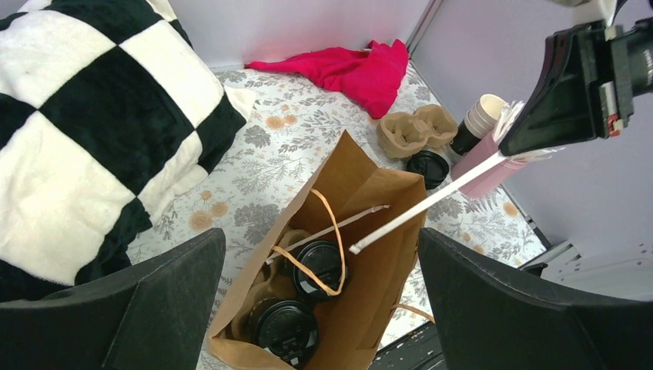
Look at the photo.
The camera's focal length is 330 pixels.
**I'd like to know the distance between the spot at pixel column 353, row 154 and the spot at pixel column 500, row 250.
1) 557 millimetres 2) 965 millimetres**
1) 557 millimetres

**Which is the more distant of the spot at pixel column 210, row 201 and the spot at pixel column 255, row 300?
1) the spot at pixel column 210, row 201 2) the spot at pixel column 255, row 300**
1) the spot at pixel column 210, row 201

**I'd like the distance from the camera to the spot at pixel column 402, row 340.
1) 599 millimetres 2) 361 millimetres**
1) 599 millimetres

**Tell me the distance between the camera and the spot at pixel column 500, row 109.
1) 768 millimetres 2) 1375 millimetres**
1) 768 millimetres

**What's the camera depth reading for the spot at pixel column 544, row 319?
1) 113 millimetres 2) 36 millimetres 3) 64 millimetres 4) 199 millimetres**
3) 64 millimetres

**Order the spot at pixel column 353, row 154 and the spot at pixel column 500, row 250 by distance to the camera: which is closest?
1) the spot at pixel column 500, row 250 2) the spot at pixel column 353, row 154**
2) the spot at pixel column 353, row 154

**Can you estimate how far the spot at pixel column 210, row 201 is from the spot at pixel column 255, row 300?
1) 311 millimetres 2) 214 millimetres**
2) 214 millimetres

